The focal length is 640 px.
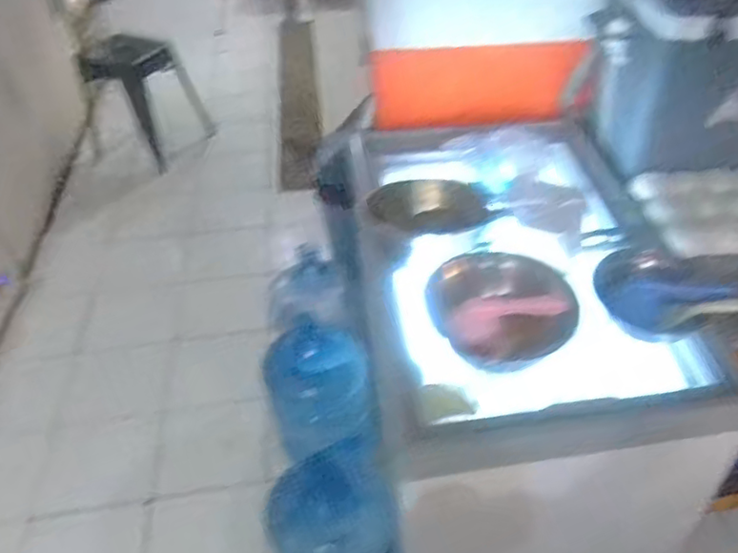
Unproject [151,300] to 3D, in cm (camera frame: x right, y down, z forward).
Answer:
(-86.7, 11.7, 279.6)

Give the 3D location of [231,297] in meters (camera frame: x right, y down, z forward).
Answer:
(-0.552, 0.104, 2.796)

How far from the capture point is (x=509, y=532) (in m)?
1.293

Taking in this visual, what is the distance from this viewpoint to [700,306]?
3.249 feet

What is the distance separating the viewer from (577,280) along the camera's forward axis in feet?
3.727

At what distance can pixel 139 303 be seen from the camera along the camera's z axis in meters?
2.785

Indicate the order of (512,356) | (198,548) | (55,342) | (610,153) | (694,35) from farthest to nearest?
(55,342)
(198,548)
(610,153)
(694,35)
(512,356)

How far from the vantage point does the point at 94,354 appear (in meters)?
2.613

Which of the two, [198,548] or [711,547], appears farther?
[198,548]

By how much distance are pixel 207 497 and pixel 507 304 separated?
122.5 centimetres

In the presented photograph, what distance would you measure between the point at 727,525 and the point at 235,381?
1.913 metres

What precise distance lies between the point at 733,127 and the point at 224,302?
203.5 cm

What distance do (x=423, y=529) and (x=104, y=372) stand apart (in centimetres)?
172.0

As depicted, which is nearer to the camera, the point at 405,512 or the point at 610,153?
the point at 405,512

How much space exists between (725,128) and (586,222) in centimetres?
36.8

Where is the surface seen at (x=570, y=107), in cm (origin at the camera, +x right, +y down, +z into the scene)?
(49.5, -40.4, 154.4)

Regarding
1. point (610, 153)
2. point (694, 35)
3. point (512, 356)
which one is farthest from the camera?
point (610, 153)

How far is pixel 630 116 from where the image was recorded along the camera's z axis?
1403 millimetres

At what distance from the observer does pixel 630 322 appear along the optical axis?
1.092 m

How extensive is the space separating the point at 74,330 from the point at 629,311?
87.79 inches

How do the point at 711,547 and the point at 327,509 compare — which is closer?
the point at 327,509

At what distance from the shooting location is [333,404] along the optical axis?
1.730 meters

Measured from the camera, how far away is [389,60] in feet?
5.980
